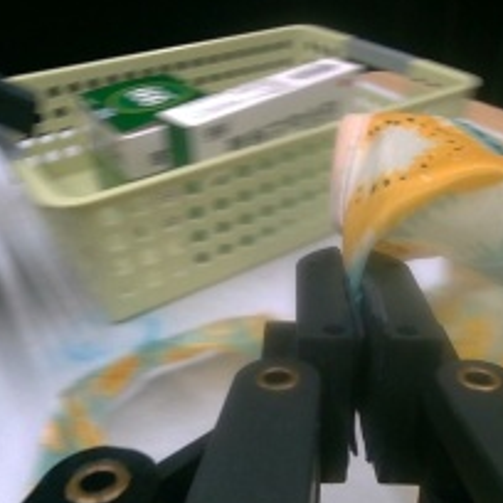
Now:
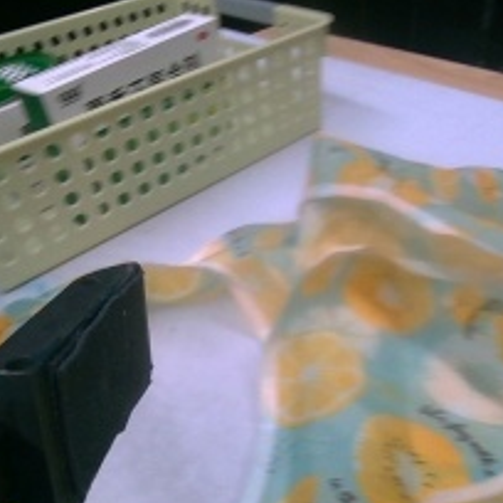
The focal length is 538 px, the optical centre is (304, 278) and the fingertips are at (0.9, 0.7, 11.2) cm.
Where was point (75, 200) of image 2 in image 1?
[201, 238]
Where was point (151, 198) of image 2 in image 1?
[271, 243]
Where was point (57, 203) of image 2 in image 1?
[184, 239]
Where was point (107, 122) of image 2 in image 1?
[251, 163]
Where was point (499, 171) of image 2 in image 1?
out of view
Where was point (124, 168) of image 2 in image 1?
[255, 211]
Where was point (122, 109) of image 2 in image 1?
[269, 152]
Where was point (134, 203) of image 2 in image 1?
[255, 246]
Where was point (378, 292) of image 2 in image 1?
out of view
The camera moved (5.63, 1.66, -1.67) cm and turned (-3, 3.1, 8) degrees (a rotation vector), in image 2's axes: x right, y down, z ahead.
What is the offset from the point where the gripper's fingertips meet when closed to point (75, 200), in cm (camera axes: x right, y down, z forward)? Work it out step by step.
Same point in image 1: (201, 238)
Lens distortion: small
With the camera's turn undone = (201, 238) rotated by (3, -3.1, -8) degrees = (163, 226)
Disparity in x = 163 - 75 = 88 px
Pixels from centre = 163 - 304 = -141 px
Depth = (focal length * move right - pixels from centre * move ahead) / disparity = (538 * 5.63 - (-141) * (-1.67)) / 88 = (3028.94 - 235.47) / 88 = 2793.47 / 88 = 31.7 cm
Right of the camera ~ -13.7 cm
Down from the camera ~ -4.6 cm
From the fingertips = (right, down, depth) - fingertips = (-13.7, -4.6, 31.7) - (0.9, 0.7, 11.2) = (-14.6, -5.3, 20.5) cm
Between the fingers? no
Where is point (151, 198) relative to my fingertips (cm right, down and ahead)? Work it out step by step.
Same point in image 1: (271, 243)
Lens distortion: small
With the camera's turn undone = (271, 243) rotated by (3, -3.1, -8) degrees = (235, 221)
Disparity in x = 235 - 151 = 84 px
Pixels from centre = 235 - 304 = -69 px
Depth = (focal length * move right - pixels from centre * move ahead) / disparity = (538 * 5.63 - (-69) * (-1.67)) / 84 = (3028.94 - 115.23) / 84 = 2913.71 / 84 = 34.7 cm
Right of the camera = (x - centre x) * depth / focal length = (151 - 304) * 34.7 / 538 = -9.9 cm
Down from the camera = (y - centre y) * depth / focal length = (198 - 278) * 34.7 / 538 = -5.2 cm
From the fingertips = (right, down, depth) - fingertips = (-9.9, -5.2, 34.7) - (0.9, 0.7, 11.2) = (-10.8, -5.9, 23.5) cm
Between the fingers? no
